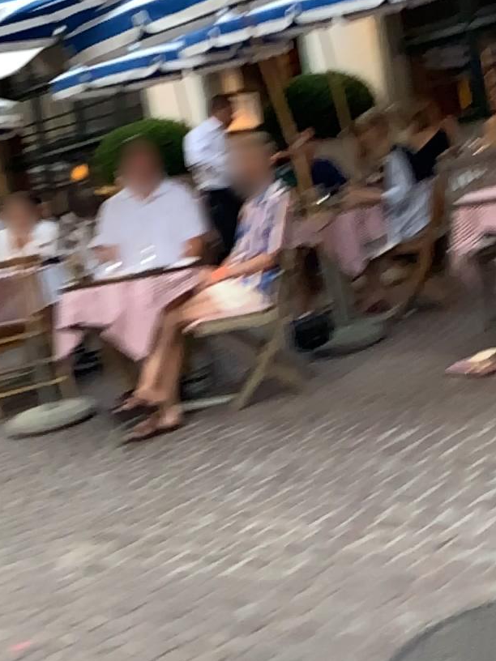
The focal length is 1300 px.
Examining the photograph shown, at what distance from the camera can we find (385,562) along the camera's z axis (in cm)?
384

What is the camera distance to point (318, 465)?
4.97m

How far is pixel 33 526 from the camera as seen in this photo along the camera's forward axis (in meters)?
5.11

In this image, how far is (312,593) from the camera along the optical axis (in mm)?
3752
